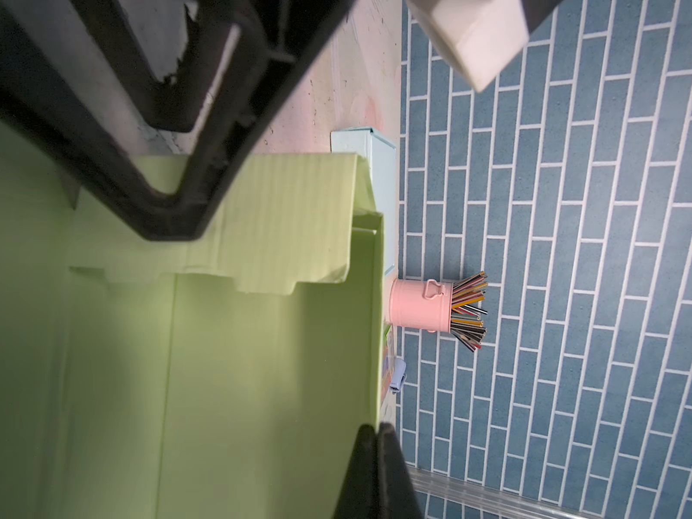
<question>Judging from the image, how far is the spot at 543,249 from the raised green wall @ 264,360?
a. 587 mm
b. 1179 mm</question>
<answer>a</answer>
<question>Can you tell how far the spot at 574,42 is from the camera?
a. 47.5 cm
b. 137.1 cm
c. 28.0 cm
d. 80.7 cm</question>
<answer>a</answer>
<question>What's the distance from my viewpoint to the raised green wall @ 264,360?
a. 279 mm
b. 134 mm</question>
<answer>b</answer>
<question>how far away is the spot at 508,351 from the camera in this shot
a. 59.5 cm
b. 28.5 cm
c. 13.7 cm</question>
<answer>a</answer>
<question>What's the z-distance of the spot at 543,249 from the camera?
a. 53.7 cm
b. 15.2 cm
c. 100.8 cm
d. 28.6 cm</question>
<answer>a</answer>
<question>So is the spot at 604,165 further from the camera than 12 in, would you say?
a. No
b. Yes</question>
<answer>b</answer>
